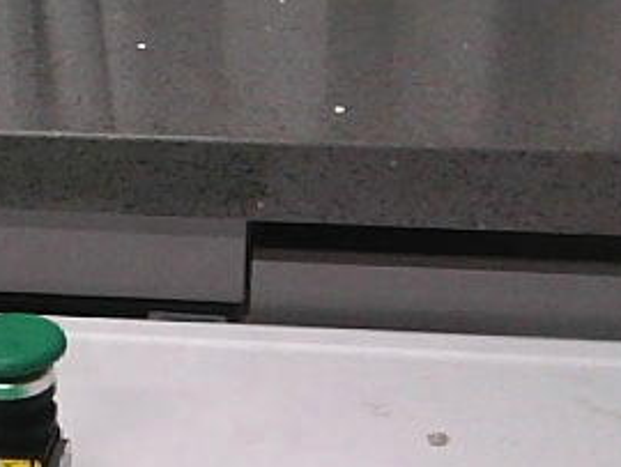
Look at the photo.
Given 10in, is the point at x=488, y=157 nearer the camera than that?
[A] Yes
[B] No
B
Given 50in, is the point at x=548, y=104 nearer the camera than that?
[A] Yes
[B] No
A
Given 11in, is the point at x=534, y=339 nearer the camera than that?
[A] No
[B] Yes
A
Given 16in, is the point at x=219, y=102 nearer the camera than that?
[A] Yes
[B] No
B
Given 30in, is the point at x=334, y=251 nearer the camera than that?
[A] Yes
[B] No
A
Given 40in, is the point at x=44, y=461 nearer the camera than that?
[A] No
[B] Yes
B
